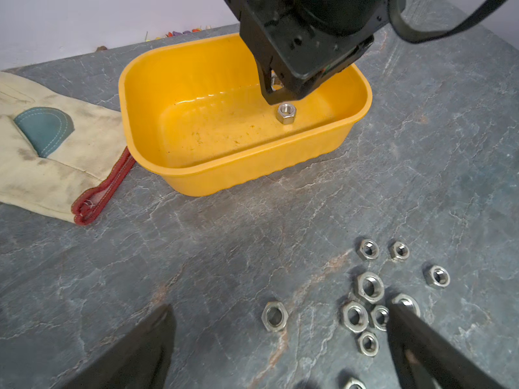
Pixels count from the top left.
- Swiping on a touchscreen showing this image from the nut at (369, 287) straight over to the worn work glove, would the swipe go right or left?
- Left
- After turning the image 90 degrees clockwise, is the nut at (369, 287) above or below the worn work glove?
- Below
